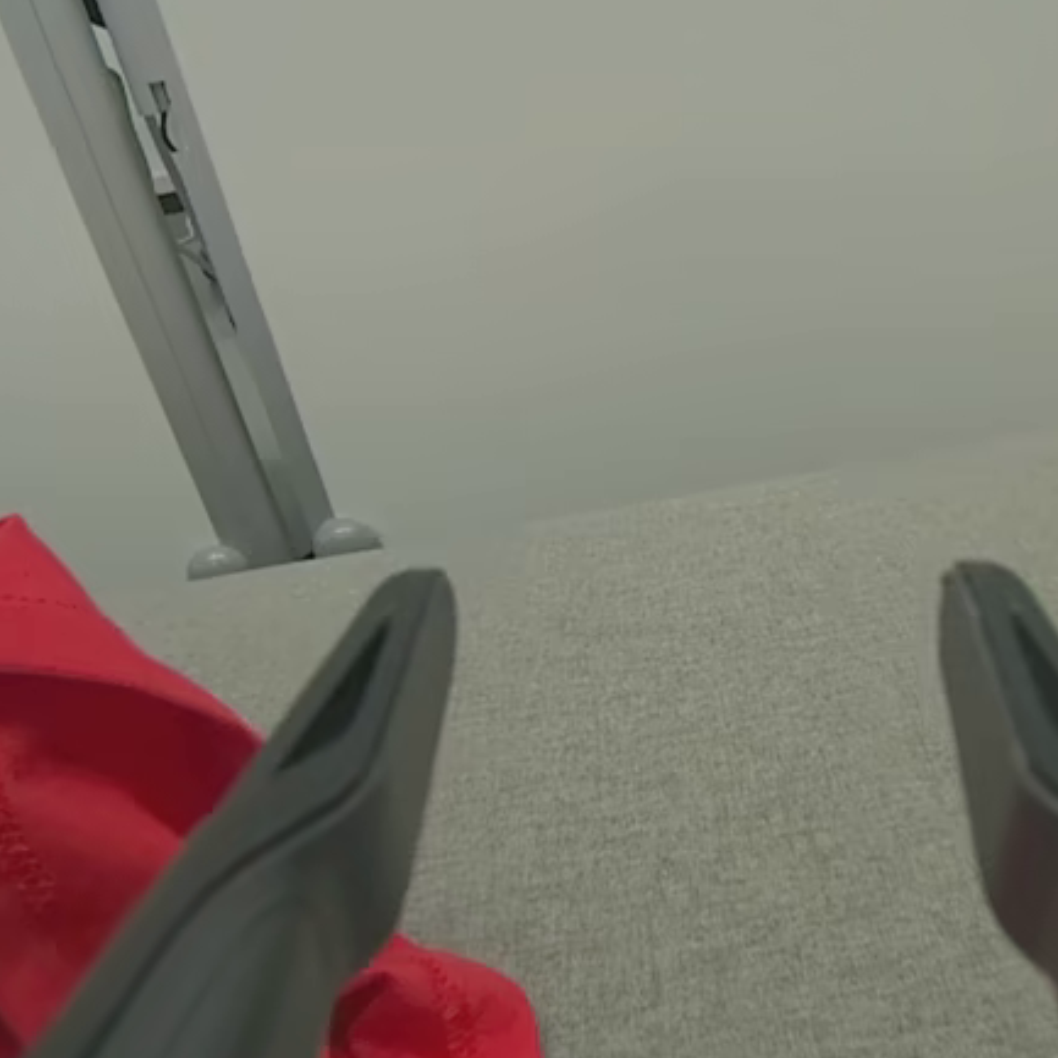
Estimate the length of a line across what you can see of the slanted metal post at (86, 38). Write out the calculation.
Physical size ~ 7.7 cm
Opposite edges: (21, 63), (163, 11)
Size in the image = sqrt((163 - 21)**2 + (63 - 11)**2) = 151 px
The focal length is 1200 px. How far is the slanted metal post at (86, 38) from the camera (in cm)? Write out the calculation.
Depth = focal length * physical size / size in the image = 1200 * 7.7 / 151 = 61.2 cm
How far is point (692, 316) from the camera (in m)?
0.68
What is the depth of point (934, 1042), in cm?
20.8
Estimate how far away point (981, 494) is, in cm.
39.2
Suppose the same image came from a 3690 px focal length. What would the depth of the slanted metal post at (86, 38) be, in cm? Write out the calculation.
Depth = focal length * physical size / size in the image = 3690 * 7.7 / 151 = 188.2 cm
